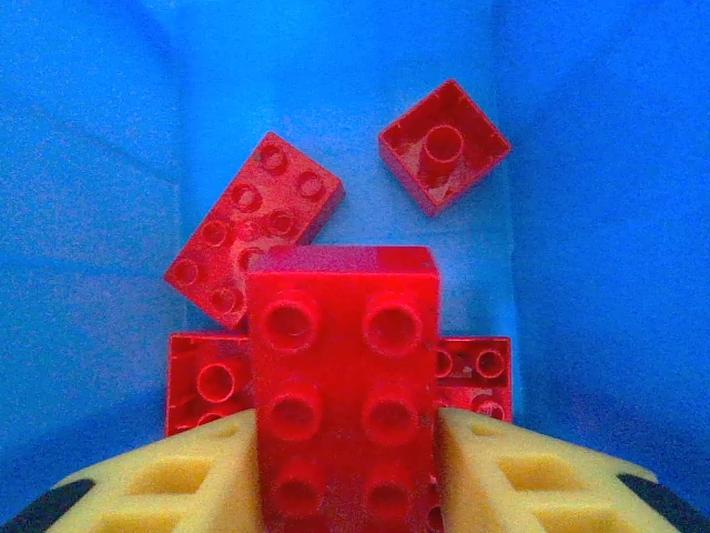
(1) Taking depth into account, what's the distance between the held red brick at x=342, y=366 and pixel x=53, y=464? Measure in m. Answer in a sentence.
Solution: The held red brick at x=342, y=366 and pixel x=53, y=464 sit about 0.075 m from each other.
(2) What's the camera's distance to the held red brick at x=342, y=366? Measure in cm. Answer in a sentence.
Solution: The held red brick at x=342, y=366 has a depth from the camera of 7.4 cm.
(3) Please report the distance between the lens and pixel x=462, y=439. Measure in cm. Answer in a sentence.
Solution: From where the picture was taken, pixel x=462, y=439 is about 7.5 cm away.
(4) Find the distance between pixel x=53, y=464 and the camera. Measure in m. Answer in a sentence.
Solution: The range from the camera to pixel x=53, y=464 is 0.098 m.
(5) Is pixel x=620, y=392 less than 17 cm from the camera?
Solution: yes
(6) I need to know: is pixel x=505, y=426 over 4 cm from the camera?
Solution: yes
